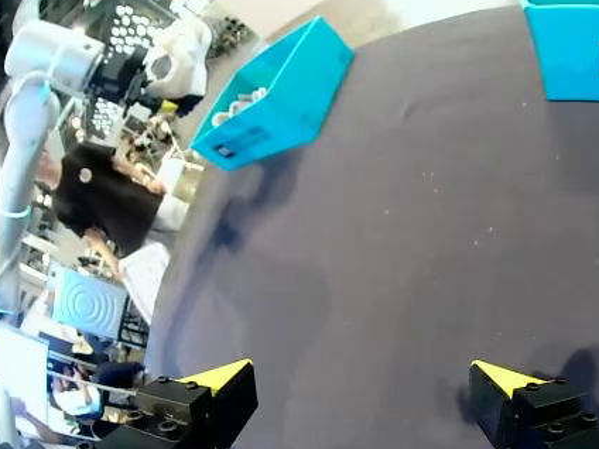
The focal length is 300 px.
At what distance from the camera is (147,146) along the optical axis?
5.86 metres

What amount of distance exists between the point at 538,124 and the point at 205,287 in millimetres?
684

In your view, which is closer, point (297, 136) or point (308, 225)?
point (308, 225)

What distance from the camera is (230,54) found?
635.6 centimetres

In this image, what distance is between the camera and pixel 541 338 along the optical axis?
17.9cm

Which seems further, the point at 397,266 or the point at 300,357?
the point at 300,357

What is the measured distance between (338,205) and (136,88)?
408 mm

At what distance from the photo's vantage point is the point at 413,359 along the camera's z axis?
0.856 ft

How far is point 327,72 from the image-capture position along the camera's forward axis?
1.925ft

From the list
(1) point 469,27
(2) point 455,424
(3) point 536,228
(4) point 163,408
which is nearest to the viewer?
(4) point 163,408

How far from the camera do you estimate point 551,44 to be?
189 mm

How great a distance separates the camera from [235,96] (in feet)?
2.76

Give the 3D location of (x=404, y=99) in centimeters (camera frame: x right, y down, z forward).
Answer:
(16.4, -21.4, 44.3)

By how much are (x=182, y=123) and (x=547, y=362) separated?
6.59m

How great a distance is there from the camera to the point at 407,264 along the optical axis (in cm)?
31.4

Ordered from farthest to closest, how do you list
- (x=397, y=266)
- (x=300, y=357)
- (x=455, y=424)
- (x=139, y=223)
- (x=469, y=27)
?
(x=139, y=223), (x=469, y=27), (x=300, y=357), (x=397, y=266), (x=455, y=424)

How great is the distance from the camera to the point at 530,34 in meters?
0.31

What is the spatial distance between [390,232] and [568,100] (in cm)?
30.0

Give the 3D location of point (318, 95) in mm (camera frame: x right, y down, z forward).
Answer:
(29, -266, 571)

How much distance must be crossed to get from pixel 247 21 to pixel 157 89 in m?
6.32

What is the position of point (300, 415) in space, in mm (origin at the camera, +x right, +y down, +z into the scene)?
(-10, 244, 328)

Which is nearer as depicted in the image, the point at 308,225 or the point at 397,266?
the point at 397,266

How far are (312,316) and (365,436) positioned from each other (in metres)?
0.17
